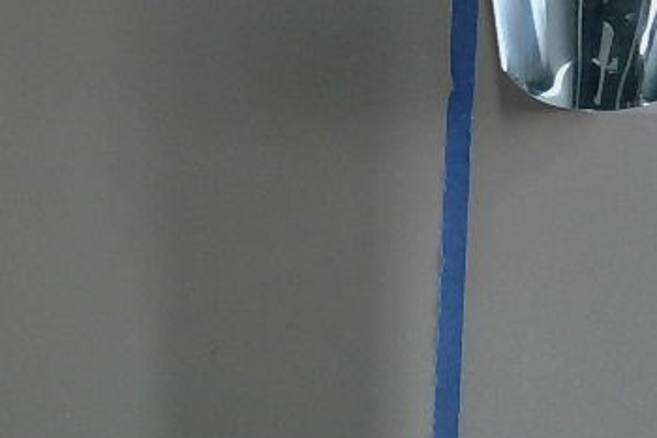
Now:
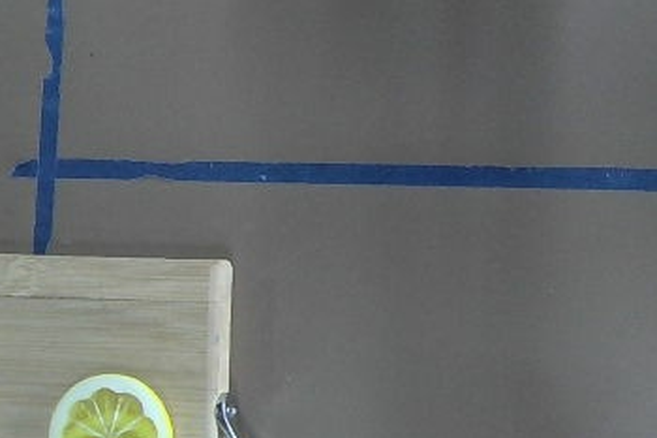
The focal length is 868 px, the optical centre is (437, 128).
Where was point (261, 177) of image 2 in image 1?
out of view
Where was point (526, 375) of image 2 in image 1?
[52, 187]
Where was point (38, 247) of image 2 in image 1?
out of view
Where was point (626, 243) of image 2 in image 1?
[163, 40]
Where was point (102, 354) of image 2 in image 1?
out of view
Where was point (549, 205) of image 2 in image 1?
out of view
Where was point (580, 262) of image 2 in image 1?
[114, 61]
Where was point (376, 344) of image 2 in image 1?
out of view
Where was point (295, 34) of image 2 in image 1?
out of view
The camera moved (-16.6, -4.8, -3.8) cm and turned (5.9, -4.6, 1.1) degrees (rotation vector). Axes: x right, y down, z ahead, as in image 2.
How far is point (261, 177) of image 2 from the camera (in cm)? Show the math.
In image 1: out of view, so can't triangulate
Depth by eye ≈ 41.7 cm
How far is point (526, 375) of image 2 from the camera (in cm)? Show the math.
In image 1: (52, 187)
Lens distortion: small
With the camera's turn undone = (52, 187) rotated by (-5.9, 4.6, -1.1) degrees = (131, 281)
Shift in x = 131 - 526 = -395 px
Pixels from centre = 131 - 437 = -306 px
Depth = (focal length × move right - pixels from centre × move ahead) / shift = (868 × (-16.6) - (-306) × (-3.8)) / (-395) = (-14408.8 - 1162.8) / (-395) = -15571.6 / (-395) = 39.4 cm
